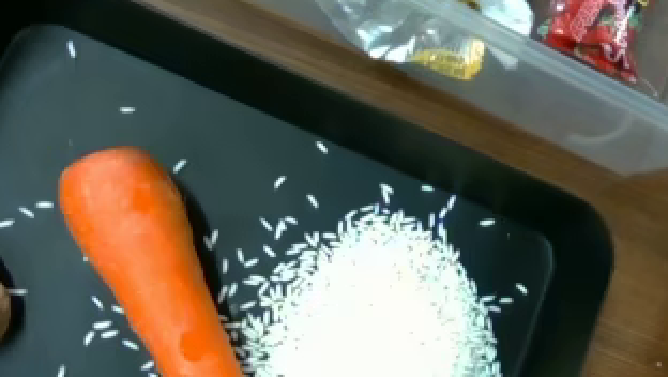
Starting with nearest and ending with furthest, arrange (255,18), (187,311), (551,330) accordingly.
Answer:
1. (187,311)
2. (551,330)
3. (255,18)

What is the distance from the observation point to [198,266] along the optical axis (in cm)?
27.8

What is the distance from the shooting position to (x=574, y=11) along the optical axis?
0.305m

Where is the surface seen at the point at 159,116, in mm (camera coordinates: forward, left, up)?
(306, 70, 29)

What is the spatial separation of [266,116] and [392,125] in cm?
5.7

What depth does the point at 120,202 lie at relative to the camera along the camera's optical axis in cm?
26.1

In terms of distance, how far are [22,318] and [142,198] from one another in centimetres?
7.4

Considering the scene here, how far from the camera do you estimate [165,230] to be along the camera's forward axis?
0.873 ft

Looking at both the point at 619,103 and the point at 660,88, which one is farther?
the point at 660,88

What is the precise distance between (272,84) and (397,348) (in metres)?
0.122

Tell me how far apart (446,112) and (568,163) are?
64mm

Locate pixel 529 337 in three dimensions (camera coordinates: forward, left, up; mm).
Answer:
(302, -88, -67)

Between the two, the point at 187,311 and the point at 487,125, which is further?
the point at 487,125

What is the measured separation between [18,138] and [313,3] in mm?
128

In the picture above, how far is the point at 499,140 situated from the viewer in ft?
1.044

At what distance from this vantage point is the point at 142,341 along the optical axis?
290mm

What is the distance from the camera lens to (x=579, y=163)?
0.321 meters

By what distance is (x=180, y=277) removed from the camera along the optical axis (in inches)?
10.55

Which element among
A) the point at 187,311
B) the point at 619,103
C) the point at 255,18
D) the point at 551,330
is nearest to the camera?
the point at 619,103

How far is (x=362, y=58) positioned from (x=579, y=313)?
0.485 ft

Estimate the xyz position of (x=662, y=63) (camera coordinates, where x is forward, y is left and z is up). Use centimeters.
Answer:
(33.1, -16.5, 6.4)

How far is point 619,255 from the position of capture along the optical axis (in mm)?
316

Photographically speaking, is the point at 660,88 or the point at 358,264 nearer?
the point at 358,264
